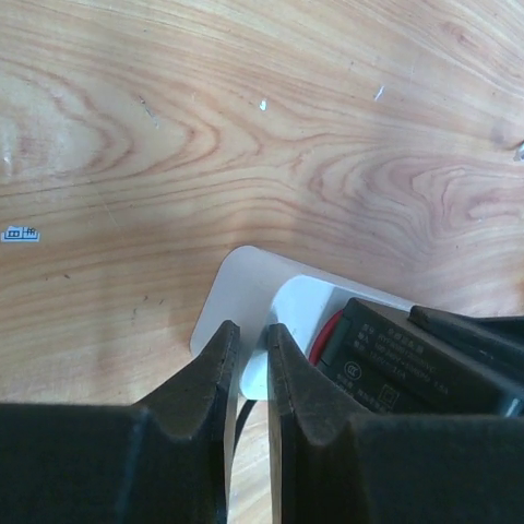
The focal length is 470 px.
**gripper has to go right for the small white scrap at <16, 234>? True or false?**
False

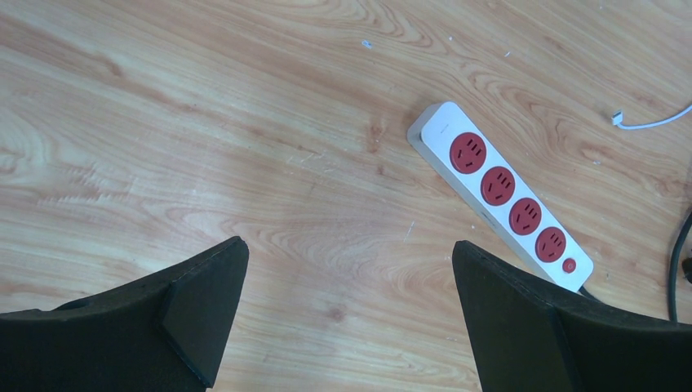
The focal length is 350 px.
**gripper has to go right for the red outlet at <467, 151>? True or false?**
True

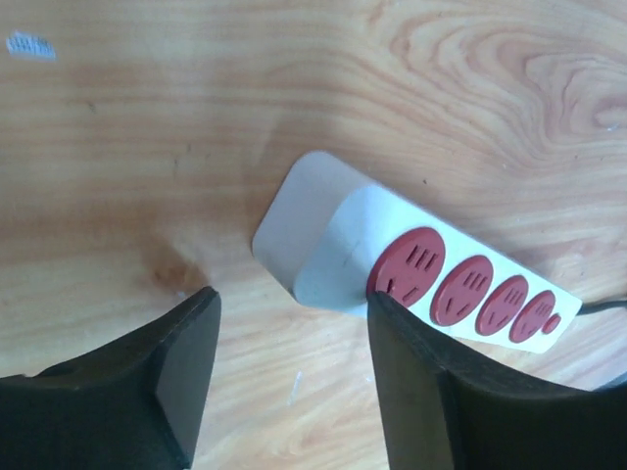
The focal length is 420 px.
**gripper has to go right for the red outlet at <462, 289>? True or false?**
True

